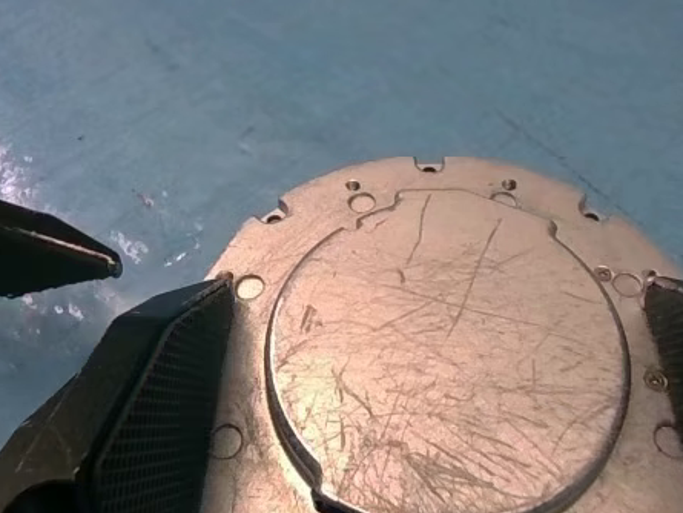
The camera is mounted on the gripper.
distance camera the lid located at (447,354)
approximately 9.1 centimetres
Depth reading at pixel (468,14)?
approximately 24.5 centimetres
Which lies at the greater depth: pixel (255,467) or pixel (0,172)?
pixel (0,172)
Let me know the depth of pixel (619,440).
approximately 8.6 centimetres
